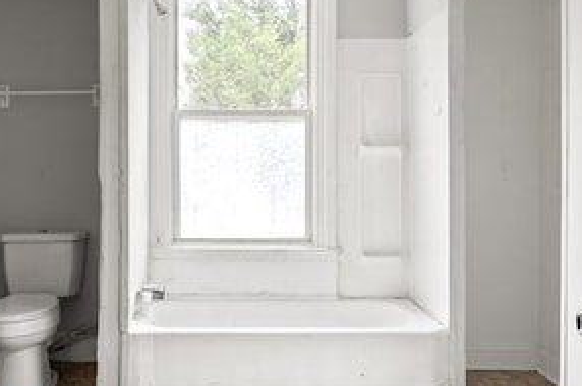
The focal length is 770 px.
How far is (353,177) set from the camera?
4214mm

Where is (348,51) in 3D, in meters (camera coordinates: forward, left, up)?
(4.18, -0.30, 0.75)

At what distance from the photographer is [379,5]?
13.8 feet

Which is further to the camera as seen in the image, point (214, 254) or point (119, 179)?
point (214, 254)

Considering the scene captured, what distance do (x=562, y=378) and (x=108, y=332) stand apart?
69.2 inches

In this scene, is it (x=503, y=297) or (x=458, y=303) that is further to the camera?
(x=503, y=297)

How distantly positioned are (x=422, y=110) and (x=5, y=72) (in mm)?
2165

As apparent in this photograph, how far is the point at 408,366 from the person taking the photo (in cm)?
349

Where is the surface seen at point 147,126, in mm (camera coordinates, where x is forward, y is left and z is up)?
(3979, 747, 343)

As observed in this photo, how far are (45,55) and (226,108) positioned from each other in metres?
1.02

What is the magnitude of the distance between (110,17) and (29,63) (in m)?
1.04

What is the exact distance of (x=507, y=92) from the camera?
13.7ft

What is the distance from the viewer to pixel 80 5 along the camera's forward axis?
400cm

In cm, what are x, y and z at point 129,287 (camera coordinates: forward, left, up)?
(332, 70, -41)

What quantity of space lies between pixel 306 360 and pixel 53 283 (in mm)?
1359

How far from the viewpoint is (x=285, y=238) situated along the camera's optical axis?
14.0 feet

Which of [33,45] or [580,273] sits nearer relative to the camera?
[580,273]

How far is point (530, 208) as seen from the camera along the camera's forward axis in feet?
13.9

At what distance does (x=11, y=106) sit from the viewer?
3.97 m

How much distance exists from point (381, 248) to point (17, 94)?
6.85ft

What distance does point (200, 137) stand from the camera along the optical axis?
4.16 m

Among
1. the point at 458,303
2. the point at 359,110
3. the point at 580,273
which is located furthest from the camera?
the point at 359,110

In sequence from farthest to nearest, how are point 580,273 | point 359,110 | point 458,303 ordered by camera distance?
point 359,110 → point 458,303 → point 580,273
